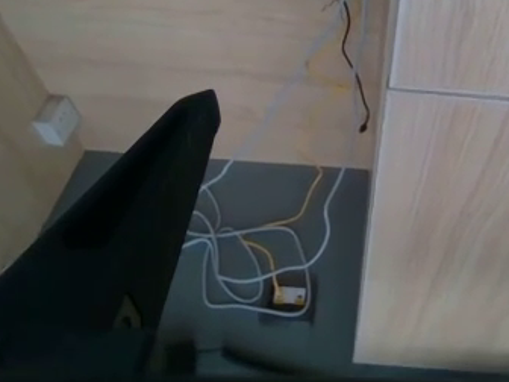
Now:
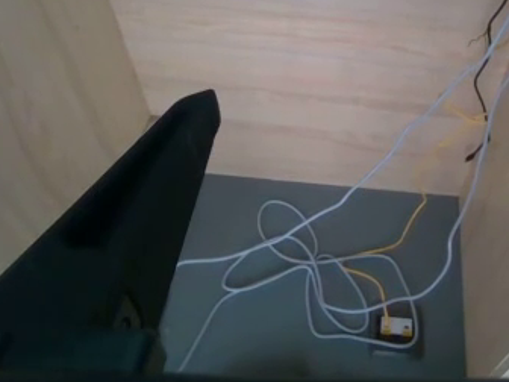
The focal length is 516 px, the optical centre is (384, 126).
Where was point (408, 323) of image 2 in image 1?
[301, 292]
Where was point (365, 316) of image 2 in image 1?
[259, 285]
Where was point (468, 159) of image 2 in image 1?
[362, 130]
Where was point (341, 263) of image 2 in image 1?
[242, 235]
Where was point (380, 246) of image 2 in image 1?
[282, 218]
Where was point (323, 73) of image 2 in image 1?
[201, 45]
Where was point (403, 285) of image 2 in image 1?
[301, 256]
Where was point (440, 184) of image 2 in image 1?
[344, 157]
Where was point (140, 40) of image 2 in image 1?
[17, 15]
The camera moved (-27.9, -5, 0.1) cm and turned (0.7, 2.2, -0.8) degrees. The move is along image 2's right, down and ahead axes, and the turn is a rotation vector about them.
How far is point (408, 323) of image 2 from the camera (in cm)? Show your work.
In image 1: (301, 292)
Lens distortion: small
Corrected for the turn = (301, 292) rotated by (-0.7, -2.2, 0.8) degrees = (278, 299)
Parallax in x = 278 − 408 = -130 px
Pixels from centre = 278 − 384 = -106 px
Depth = (focal length × move right − pixels from centre × move ahead) ÷ parallax = (516 × (-27.9) − (-106) × 0.1) ÷ (-130) = (-14396.4 − (-10.6)) ÷ (-130) = -14385.8 ÷ (-130) = 110.7 cm
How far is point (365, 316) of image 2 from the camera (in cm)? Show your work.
In image 1: (259, 285)
Lens distortion: small
Corrected for the turn = (259, 285) rotated by (-0.7, -2.2, 0.8) degrees = (235, 292)
Parallax in x = 235 − 365 = -130 px
Pixels from centre = 235 − 384 = -149 px
Depth = (focal length × move right − pixels from centre × move ahead) ÷ parallax = (516 × (-27.9) − (-149) × 0.1) ÷ (-130) = (-14396.4 − (-14.9)) ÷ (-130) = -14381.5 ÷ (-130) = 110.6 cm
